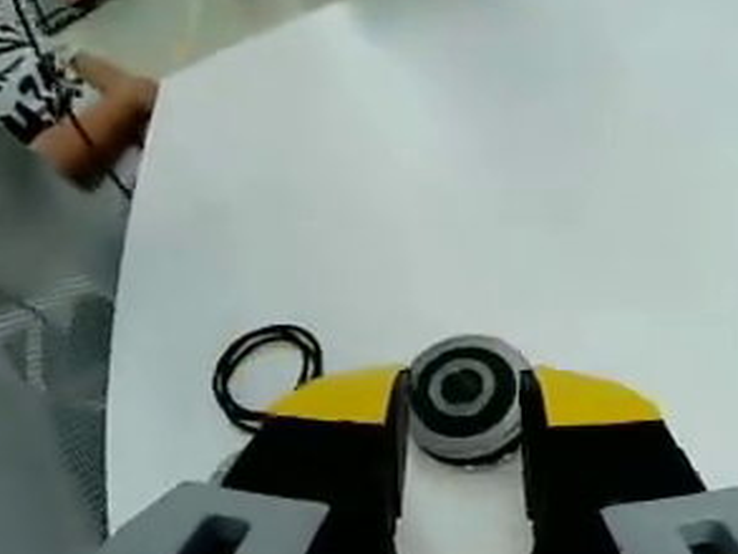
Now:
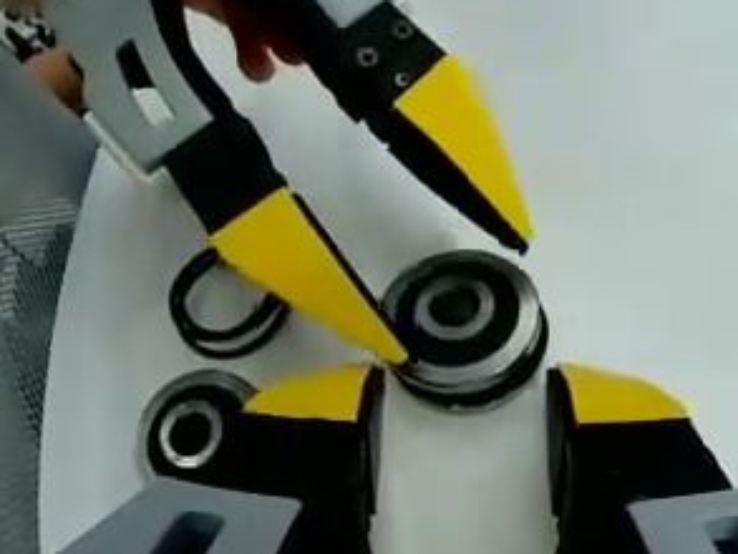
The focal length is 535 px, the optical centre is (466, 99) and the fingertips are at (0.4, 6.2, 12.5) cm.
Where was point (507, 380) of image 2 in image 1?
[508, 444]
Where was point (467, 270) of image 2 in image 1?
[470, 354]
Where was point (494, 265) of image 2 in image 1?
[493, 349]
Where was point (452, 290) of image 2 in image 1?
[459, 372]
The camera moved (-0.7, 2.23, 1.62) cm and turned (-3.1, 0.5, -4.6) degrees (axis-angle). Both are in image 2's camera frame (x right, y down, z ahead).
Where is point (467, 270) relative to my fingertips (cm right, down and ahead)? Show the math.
In image 1: (470, 354)
Lens distortion: too large to triangulate
Depth by eye ~ 13.5 cm
Right of the camera ~ 0.0 cm
Down from the camera ~ 4.5 cm
Offset = (right, down, depth) - fingertips = (0.0, 4.5, 13.5) - (0.4, 6.2, 12.5) = (-0.4, -1.7, 1.0) cm
Between the fingers? maybe
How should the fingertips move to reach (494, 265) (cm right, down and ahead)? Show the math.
In image 1: (493, 349)
Lens distortion: too large to triangulate
Depth by eye ~ 13.5 cm
Right of the camera = (x - centre x) * depth / focal length = (494 - 466) * 13.5 / 535 = 0.7 cm
Down from the camera = (y - centre y) * depth / focal length = (265 - 99) * 13.5 / 535 = 4.2 cm
Offset = (right, down, depth) - fingertips = (0.7, 4.2, 13.5) - (0.4, 6.2, 12.5) = (0.3, -2.0, 1.0) cm
Between the fingers? no
